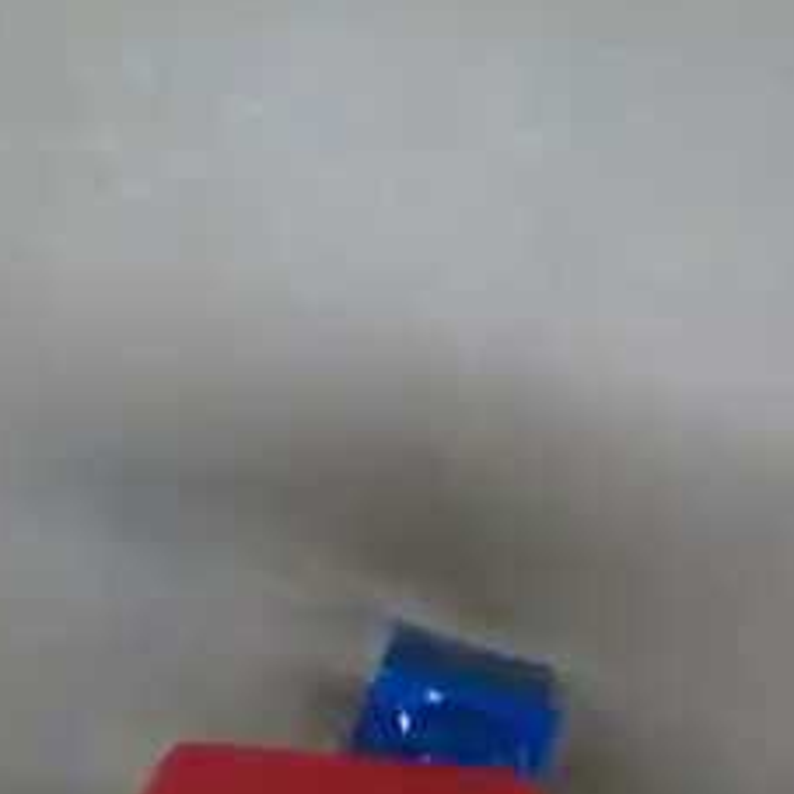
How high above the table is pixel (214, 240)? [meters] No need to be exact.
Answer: 0.00 metres.
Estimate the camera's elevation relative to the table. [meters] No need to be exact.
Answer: 0.25 metres.
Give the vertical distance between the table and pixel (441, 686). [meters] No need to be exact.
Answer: 0.03 metres.
